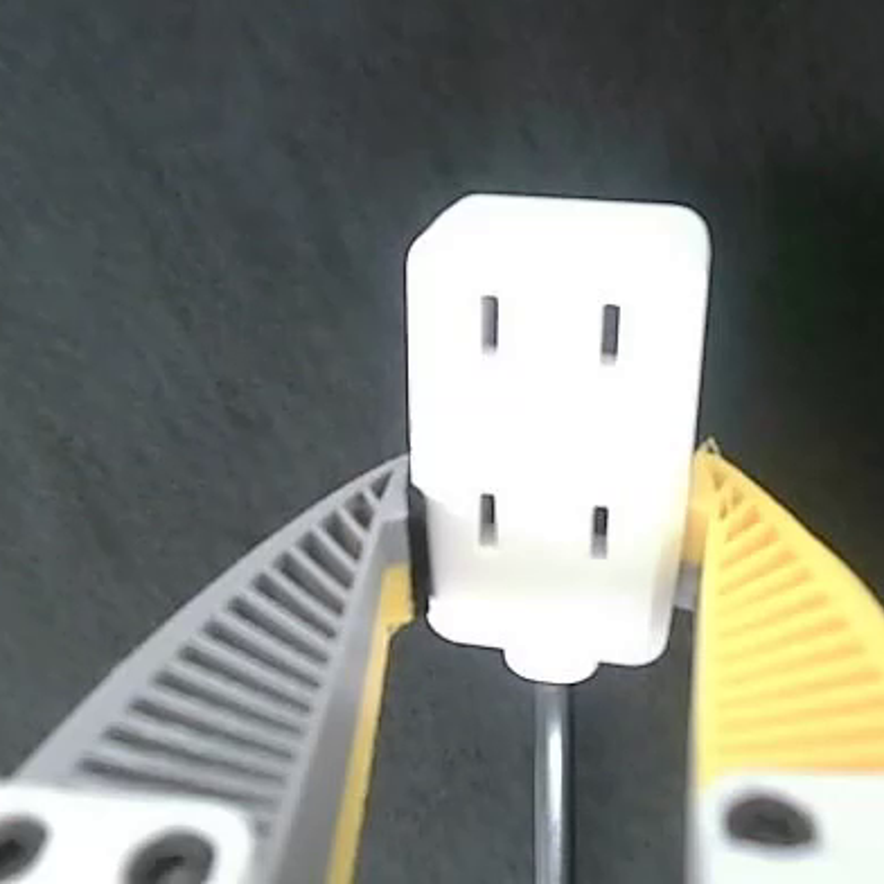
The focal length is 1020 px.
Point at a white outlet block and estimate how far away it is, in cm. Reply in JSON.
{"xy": [555, 443], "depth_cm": 11.1}
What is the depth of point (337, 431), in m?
0.171
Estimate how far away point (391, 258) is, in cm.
16.7
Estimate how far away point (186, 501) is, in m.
0.177
